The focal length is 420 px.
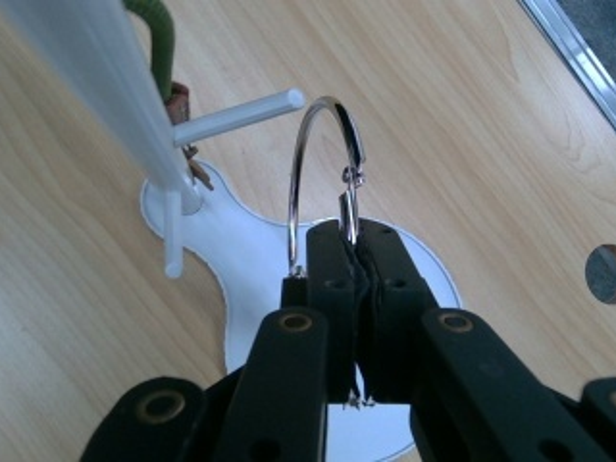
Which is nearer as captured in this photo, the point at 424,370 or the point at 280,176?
the point at 424,370

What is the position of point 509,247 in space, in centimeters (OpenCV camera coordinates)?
(15.7, 1.3, 32.3)

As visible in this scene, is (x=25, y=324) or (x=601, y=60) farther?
(x=601, y=60)

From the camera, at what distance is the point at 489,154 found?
1.077 ft

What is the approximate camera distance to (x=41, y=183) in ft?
0.910

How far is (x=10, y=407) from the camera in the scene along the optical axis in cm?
26.1

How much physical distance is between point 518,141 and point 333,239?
28.3 centimetres

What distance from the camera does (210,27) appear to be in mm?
305

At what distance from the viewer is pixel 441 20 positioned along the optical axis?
335mm

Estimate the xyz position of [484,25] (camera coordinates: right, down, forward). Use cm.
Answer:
(14.5, -16.9, 34.0)

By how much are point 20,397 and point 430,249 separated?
291mm

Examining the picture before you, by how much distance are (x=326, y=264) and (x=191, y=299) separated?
21.2 cm

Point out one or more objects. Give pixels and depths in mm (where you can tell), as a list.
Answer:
- metal ring (314,145)
- short white peg (237,114): 143 mm
- post (112,77): 95 mm

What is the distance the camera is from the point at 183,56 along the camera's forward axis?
0.985 feet

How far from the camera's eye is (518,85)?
339 mm

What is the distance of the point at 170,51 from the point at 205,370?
0.217 meters

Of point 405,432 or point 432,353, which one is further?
point 405,432

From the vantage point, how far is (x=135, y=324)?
0.277 meters
